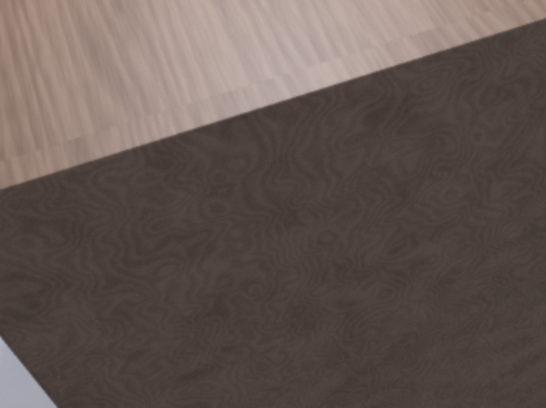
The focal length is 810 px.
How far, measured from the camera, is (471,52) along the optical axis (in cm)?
22.5

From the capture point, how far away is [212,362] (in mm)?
321

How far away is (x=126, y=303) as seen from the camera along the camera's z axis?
0.268m

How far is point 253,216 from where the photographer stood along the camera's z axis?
253 millimetres
